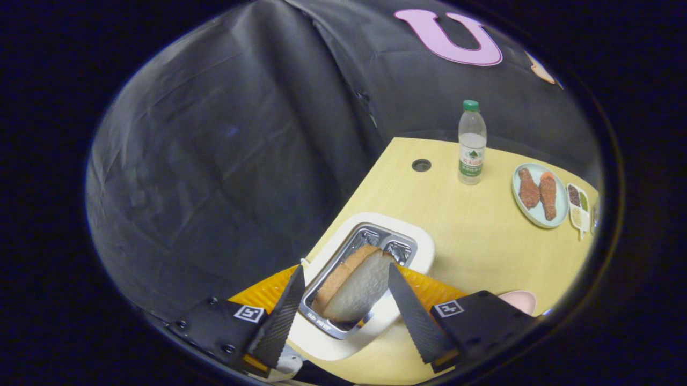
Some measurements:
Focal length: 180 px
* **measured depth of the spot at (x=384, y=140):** 68.5 centimeters
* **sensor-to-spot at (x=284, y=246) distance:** 64.0 centimeters
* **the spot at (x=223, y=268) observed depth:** 47.7 centimeters
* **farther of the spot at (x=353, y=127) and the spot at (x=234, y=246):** the spot at (x=353, y=127)
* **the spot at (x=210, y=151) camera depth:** 36.9 centimeters
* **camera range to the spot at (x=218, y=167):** 40.3 centimeters
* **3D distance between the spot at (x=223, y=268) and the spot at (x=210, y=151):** 46.4 centimeters
